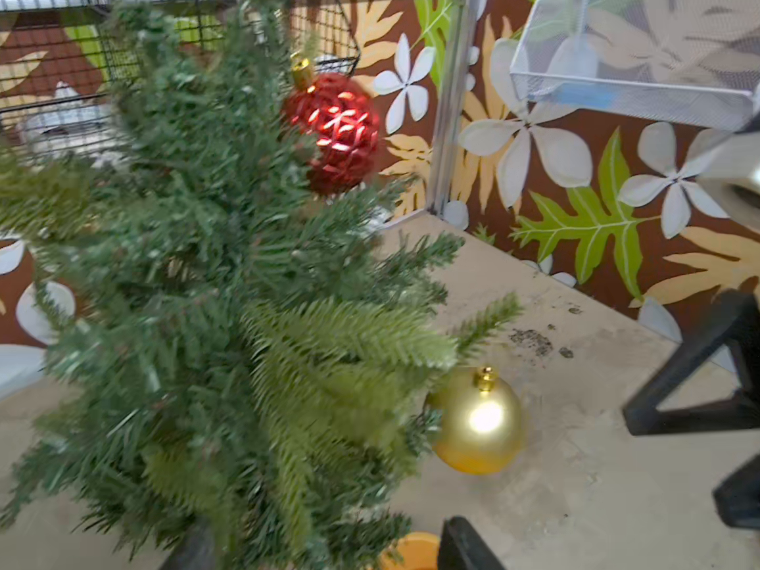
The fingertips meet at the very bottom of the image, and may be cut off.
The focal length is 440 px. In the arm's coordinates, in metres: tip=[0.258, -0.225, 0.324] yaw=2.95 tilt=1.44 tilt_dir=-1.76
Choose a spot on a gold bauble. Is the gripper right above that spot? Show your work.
Gold bauble: pixel (478, 442)
Spot straight below the gripper: below the image
Offset right in the image ≈ 0.082 m
Offset up in the image ≈ 0.106 m
Image right, in the arm's axes = (cos(yaw), sin(yaw)) = (cos(2.95), sin(2.95)) = (-0.982, 0.190)
Image up, in the arm's axes = (-sin(yaw), cos(yaw)) = (-0.190, -0.982)
Move = offset right × image right + offset up × image up = 0.082 × (-0.982, 0.190) + 0.106 × (-0.190, -0.982) = (-0.101, -0.089) m
New position = tip + move = (0.258, -0.225) + (-0.101, -0.089) = (0.157, -0.314) m
Distance to move = √((-0.101)² + (-0.089)²) = 0.135 m
Lined up (within 0.02 m)? 0.135 ≥ 0.02, so no
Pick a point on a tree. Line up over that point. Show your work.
Tree: pixel (250, 352)
Spot straight below the gripper: below the image
Offset right in the image ≈ -0.036 m
Offset up in the image ≈ 0.106 m
Image right, in the arm's axes = (cos(yaw), sin(yaw)) = (cos(2.95), sin(2.95)) = (-0.982, 0.190)
Image up, in the arm's axes = (-sin(yaw), cos(yaw)) = (-0.190, -0.982)
Move = offset right × image right + offset up × image up = -0.036 × (-0.982, 0.190) + 0.106 × (-0.190, -0.982) = (0.015, -0.111) m
New position = tip + move = (0.258, -0.225) + (0.015, -0.111) = (0.273, -0.336) m
Distance to move = √(0.015² + (-0.111)²) = 0.112 m
Already lined up (within 0.02 m)? 0.112 ≥ 0.02, so no
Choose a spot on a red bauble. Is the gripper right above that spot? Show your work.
Red bauble: pixel (329, 108)
Spot straight below the gripper: below the image
Offset right in the image ≈ 0.000 m
Offset up in the image ≈ 0.161 m
Image right, in the arm's axes = (cos(yaw), sin(yaw)) = (cos(2.95), sin(2.95)) = (-0.982, 0.190)
Image up, in the arm's axes = (-sin(yaw), cos(yaw)) = (-0.190, -0.982)
Move = offset right × image right + offset up × image up = 0.000 × (-0.982, 0.190) + 0.161 × (-0.190, -0.982) = (-0.031, -0.158) m
New position = tip + move = (0.258, -0.225) + (-0.031, -0.158) = (0.227, -0.383) m
Distance to move = √((-0.031)² + (-0.158)²) = 0.161 m
Lined up (within 0.02 m)? 0.161 ≥ 0.02, so no
